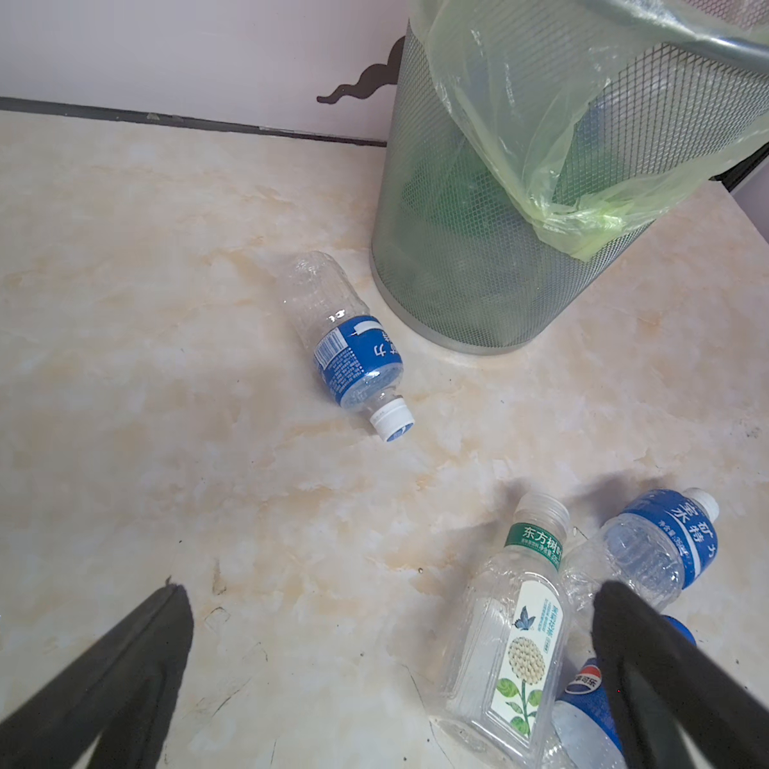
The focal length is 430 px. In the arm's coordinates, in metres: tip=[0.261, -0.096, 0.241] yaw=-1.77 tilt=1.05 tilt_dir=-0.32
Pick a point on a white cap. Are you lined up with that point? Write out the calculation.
White cap: at (391, 420)
Where the gripper would land if lowered straight down: (313, 647)
Gap right in the picture ≈ 0.045 m
Gap up in the picture ≈ 0.137 m
Picture right, in the arm's axes = (cos(yaw), sin(yaw)) = (cos(-1.77), sin(-1.77)) = (-0.198, -0.980)
Picture up, in the arm's axes = (-sin(yaw), cos(yaw)) = (0.980, -0.198)
Move = gap right × picture right + gap up × picture up = 0.045 × (-0.198, -0.980) + 0.137 × (0.980, -0.198) = (0.125, -0.071) m
Goal = tip + move = (0.261, -0.096) + (0.125, -0.071) = (0.386, -0.167) m
Distance to move = √(0.125² + (-0.071)²) = 0.144 m
Lined up (within 0.02 m)? 0.144 ≥ 0.02, so no
